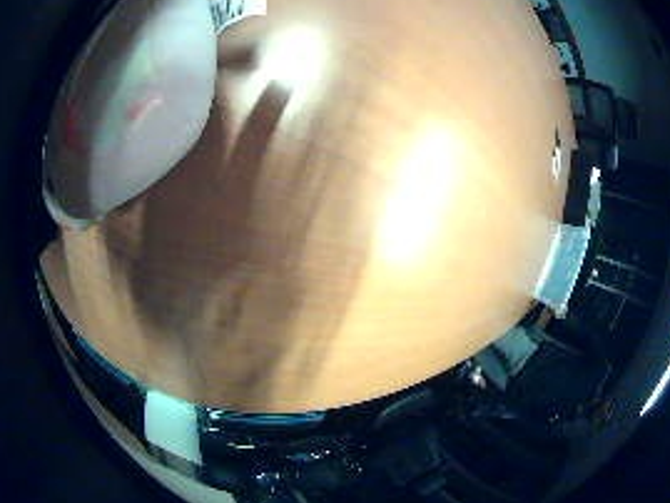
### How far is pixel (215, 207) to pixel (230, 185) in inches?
Around 0.7 in

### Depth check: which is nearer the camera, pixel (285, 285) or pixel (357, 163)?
Pixel (357, 163)

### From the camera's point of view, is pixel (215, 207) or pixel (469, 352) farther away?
Pixel (469, 352)

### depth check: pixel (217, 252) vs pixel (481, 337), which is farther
Pixel (481, 337)

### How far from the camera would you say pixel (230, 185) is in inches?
Around 4.3 in

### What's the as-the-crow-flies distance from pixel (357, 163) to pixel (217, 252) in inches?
Around 4.8 in

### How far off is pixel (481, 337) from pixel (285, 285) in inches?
Around 22.2 in

